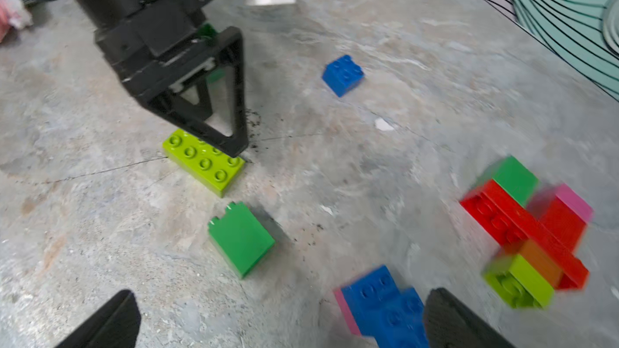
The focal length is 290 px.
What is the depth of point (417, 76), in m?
0.37
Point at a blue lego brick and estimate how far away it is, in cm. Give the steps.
Location: (344, 74)
Opposite edges: (329, 86), (355, 63)
Size in the image = √((355 − 329)² + (86 − 63)²) = 35 px
Actual size ≈ 3.6 cm
Depth = focal length × actual size / size in the image = 290 × 3.6 / 35 = 29.8 cm
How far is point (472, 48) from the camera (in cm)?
41.6
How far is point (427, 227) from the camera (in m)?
0.28
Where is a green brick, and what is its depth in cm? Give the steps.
Location: (242, 240)
Opposite edges: (222, 217), (258, 260)
Size in the image = √((258 − 222)² + (260 − 217)²) = 56 px
Actual size ≈ 3.9 cm
Depth = focal length × actual size / size in the image = 290 × 3.9 / 56 = 20.2 cm
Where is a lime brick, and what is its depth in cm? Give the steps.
Location: (510, 274)
Opposite edges: (503, 299), (534, 268)
Size in the image = √((534 − 503)² + (299 − 268)²) = 44 px
Actual size ≈ 3.6 cm
Depth = focal length × actual size / size in the image = 290 × 3.6 / 44 = 23.7 cm
